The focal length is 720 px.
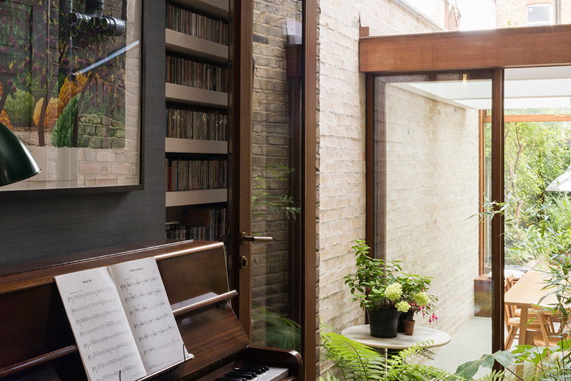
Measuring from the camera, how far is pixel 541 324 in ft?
15.8

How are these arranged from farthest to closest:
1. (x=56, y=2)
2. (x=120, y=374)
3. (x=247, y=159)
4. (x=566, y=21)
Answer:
(x=566, y=21) → (x=247, y=159) → (x=56, y=2) → (x=120, y=374)

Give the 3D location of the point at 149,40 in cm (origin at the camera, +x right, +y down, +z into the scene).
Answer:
(-49, -55, 256)

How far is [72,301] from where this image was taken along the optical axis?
1684mm

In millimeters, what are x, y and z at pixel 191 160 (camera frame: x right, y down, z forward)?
(-412, -132, 3099)

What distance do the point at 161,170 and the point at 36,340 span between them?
3.73 feet

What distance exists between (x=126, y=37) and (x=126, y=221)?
2.08ft

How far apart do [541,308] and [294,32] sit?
2471 millimetres

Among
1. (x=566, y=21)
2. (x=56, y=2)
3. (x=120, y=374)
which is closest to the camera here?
(x=120, y=374)

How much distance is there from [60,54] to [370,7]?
3.39 metres

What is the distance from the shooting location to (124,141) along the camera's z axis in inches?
94.7

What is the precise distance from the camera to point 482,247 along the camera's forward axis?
5.16 metres

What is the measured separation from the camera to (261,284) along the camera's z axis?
3233mm

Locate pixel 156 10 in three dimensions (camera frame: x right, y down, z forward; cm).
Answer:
(-48, -66, 260)

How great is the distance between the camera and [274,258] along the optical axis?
3.28 metres

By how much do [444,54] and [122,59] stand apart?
316cm

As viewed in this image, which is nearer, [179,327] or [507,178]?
[179,327]

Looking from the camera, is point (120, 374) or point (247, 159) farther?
point (247, 159)

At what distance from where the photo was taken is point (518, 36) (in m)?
4.78

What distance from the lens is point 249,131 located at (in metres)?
3.00

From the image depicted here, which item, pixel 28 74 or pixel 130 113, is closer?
pixel 28 74

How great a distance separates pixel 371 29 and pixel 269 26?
2.11m

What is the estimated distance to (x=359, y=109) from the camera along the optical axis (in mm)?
5196
